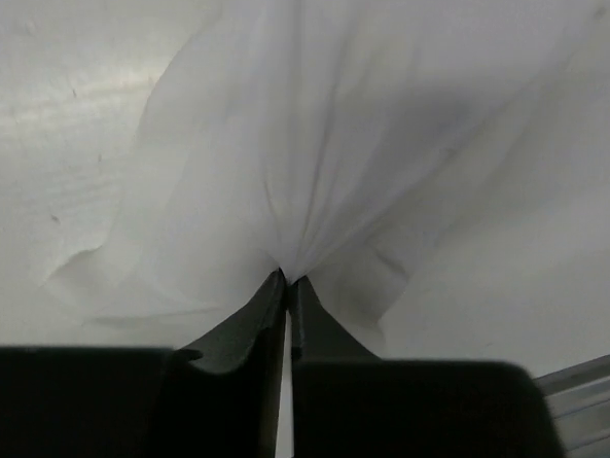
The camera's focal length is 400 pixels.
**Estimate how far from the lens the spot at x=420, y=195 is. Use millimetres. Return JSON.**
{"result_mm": 198}

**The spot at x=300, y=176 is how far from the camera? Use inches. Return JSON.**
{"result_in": 7.3}

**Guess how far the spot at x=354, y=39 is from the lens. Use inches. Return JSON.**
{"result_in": 6.9}

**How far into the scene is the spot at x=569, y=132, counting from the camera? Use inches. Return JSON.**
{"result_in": 7.9}

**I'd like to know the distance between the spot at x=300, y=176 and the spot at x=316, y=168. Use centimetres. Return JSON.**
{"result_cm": 0.8}

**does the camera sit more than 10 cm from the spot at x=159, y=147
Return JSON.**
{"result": true}

